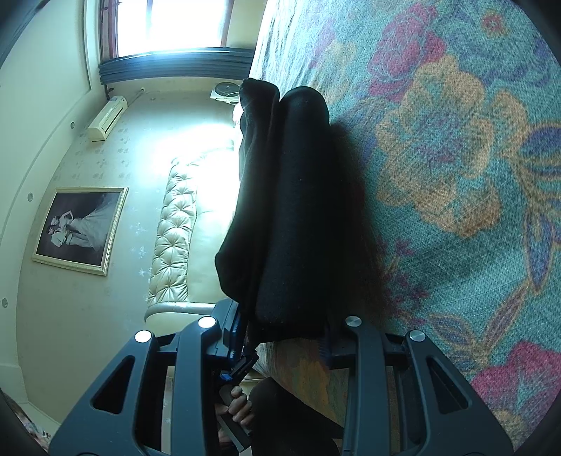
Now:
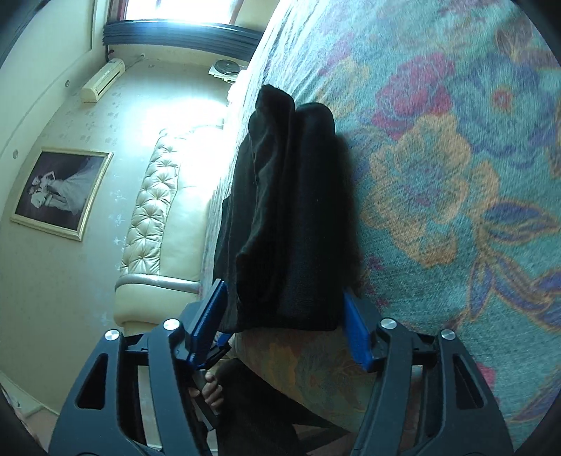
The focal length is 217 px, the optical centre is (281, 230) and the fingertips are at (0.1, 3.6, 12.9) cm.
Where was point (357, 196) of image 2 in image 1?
[369, 175]
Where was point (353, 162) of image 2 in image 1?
[359, 140]
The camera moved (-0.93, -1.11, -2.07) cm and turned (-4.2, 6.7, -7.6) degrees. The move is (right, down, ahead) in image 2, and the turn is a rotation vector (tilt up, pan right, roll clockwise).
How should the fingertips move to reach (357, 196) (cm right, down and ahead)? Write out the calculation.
In image 1: (369, 175)
Lens distortion: small
With the camera's turn undone = (369, 175) rotated by (4.2, -6.7, 7.6) degrees = (349, 171)
Parallax in y = 171 − 196 = -25 px
Pixels from centre = 171 − 230 = -59 px
Depth = (focal length × move down − pixels from centre × move ahead) / parallax = (217 × (-1.11) − (-59) × (-2.07)) / (-25) = (-240.87 − 122.13) / (-25) = -363 / (-25) = 14.5 cm
Right of the camera ≈ 5.3 cm
Down from the camera ≈ -2.4 cm
From the fingertips = (right, down, depth) − fingertips = (5.3, -2.4, 14.5) − (0.1, 3.6, 12.9) = (5.2, -6.0, 1.6) cm
Between the fingers? no
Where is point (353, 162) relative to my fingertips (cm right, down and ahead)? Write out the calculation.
In image 1: (359, 140)
Lens distortion: too large to triangulate
Estimated depth ≈ 14.5 cm
Right of the camera ≈ 5.2 cm
Down from the camera ≈ -4.9 cm
From the fingertips = (right, down, depth) − fingertips = (5.2, -4.9, 14.5) − (0.1, 3.6, 12.9) = (5.1, -8.5, 1.6) cm
Between the fingers? no
